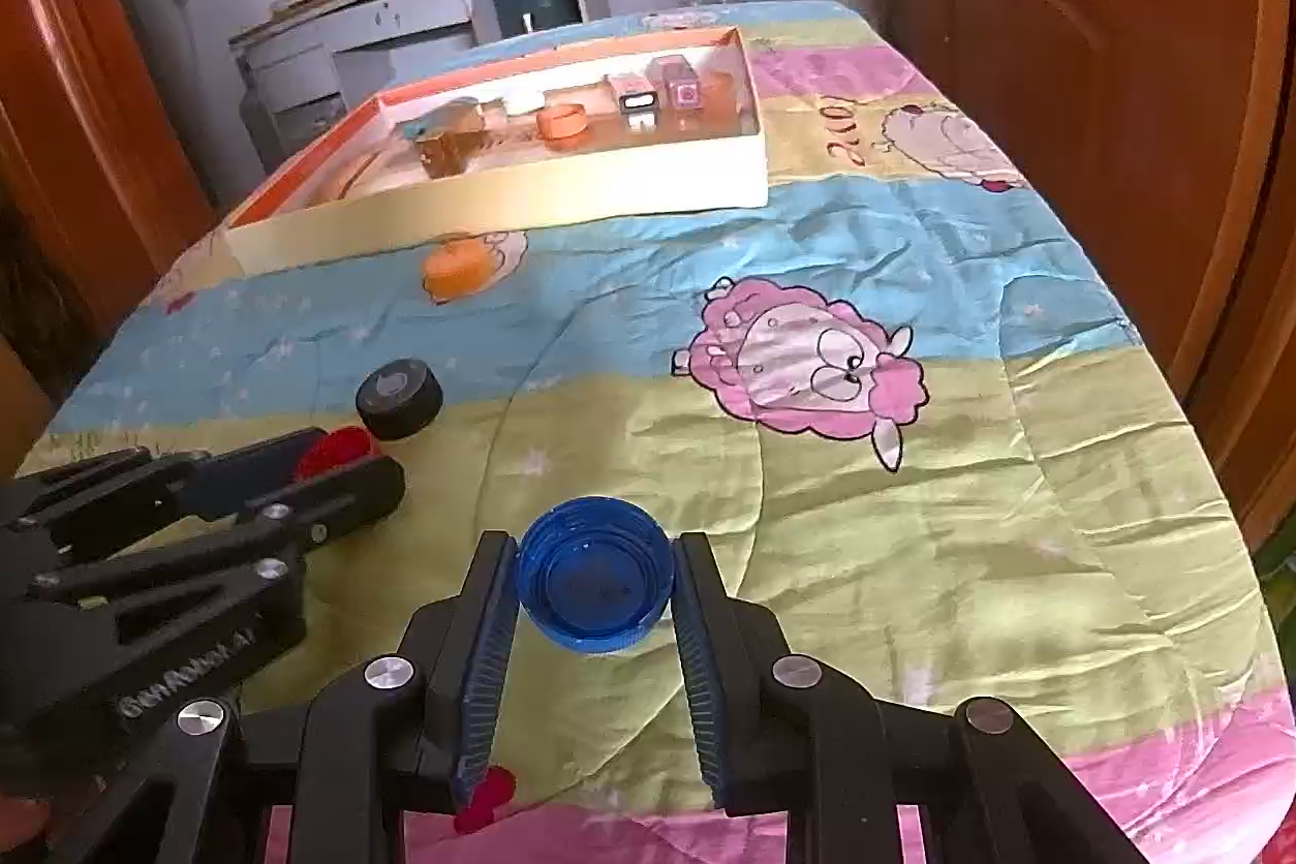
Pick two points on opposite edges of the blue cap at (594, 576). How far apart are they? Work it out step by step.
Real span ~ 3.1 cm
Endpoints: (588, 655), (601, 497)
Span in pixels = sqrt((601 - 588)**2 + (655 - 497)**2) = 159 px
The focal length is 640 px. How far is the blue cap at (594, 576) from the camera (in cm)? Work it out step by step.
Distance = focal length * real span / span in pixels = 640 * 3.1 / 159 = 12.5 cm
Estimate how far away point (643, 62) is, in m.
0.43
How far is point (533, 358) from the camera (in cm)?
22.3
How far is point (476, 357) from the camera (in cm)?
23.0
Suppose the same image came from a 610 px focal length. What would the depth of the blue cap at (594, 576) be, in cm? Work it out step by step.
Distance = focal length * real span / span in pixels = 610 * 3.1 / 159 = 11.9 cm
